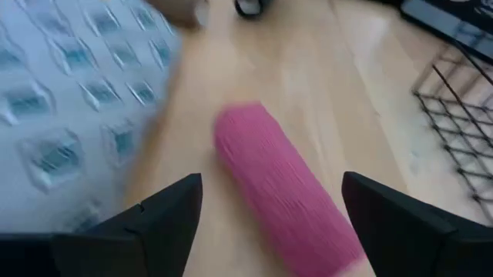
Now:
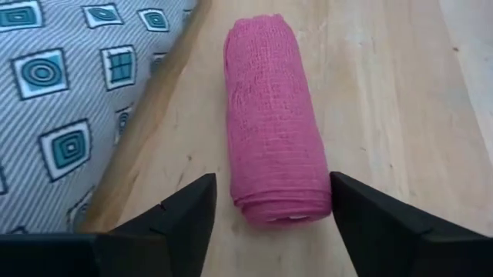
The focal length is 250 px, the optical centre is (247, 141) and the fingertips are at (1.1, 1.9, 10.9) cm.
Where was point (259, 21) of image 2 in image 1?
[246, 108]
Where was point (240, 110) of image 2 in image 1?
[243, 180]
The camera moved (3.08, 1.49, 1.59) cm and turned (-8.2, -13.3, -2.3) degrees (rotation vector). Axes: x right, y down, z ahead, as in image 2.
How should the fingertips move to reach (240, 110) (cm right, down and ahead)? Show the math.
Same point in image 1: (243, 180)
Lens distortion: small
Without the rotation = (243, 180) rotated by (8.2, 13.3, 2.3) degrees = (301, 145)
Parallax in x = 301 - 240 = 61 px
Pixels from centre = 301 - 247 = 54 px
Depth = (focal length * move right - pixels from centre * move ahead) / parallax = (250 * 3.08 - 54 * 1.59) / 61 = (770 - 85.86) / 61 = 684.14 / 61 = 11.2 cm
Right of the camera = (x - centre x) * depth / focal length = (240 - 247) * 11.2 / 250 = -0.3 cm
Down from the camera = (y - centre y) * depth / focal length = (110 - 141) * 11.2 / 250 = -1.4 cm
Offset = (right, down, depth) - fingertips = (-0.3, -1.4, 11.2) - (1.1, 1.9, 10.9) = (-1.4, -3.3, 0.3) cm
If I closed now, would that point be between the fingertips? no
